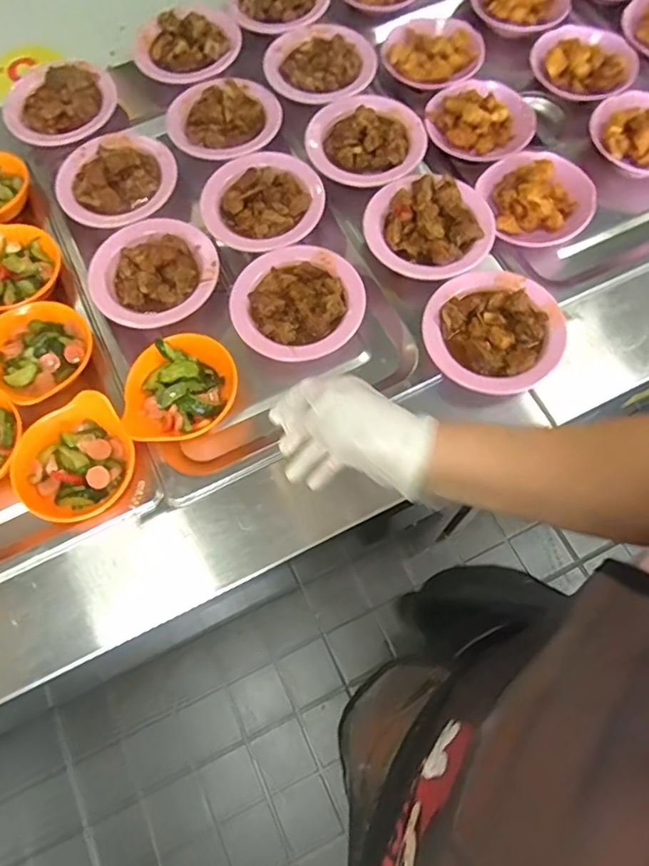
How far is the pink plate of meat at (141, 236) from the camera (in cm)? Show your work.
Opposite edges: (87, 275), (219, 275)
Physical span: about 15.1 cm
Span in the image = 219 - 87 = 132 px
Focal length: about 570 px
Depth = focal length * physical span / span in the image = 570 * 15.1 / 132 = 65.2 cm
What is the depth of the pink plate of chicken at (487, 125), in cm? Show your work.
Opposite edges: (423, 120), (536, 120)
Physical span: about 14.1 cm
Span in the image = 536 - 423 = 113 px
Depth = focal length * physical span / span in the image = 570 * 14.1 / 113 = 71.1 cm
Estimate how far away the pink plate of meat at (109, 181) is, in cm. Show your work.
Opposite edges: (54, 181), (177, 180)
Physical span: about 15.1 cm
Span in the image = sqrt((177 - 54)^2 + (181 - 180)^2) = 123 px
Depth = focal length * physical span / span in the image = 570 * 15.1 / 123 = 70.0 cm
